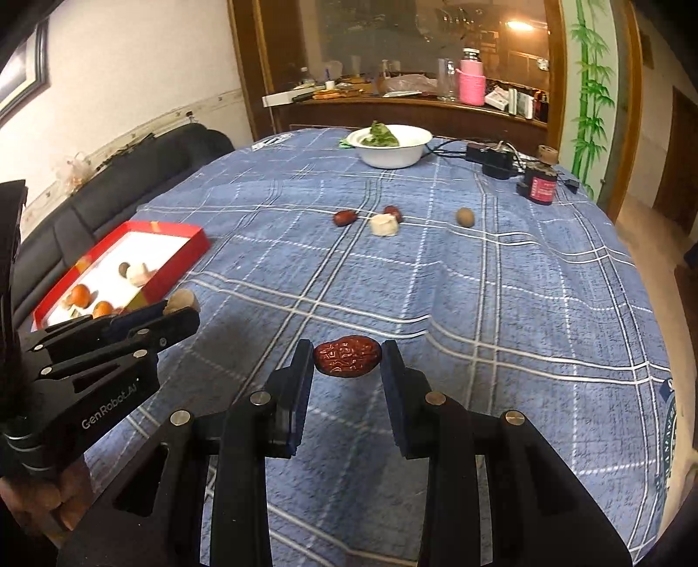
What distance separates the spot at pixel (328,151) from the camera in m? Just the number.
0.539
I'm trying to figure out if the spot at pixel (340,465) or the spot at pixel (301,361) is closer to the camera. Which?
spot at pixel (301,361)
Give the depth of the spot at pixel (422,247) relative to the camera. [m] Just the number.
0.261
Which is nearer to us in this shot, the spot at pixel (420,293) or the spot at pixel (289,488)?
spot at pixel (289,488)
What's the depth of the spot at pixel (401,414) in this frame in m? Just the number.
0.072
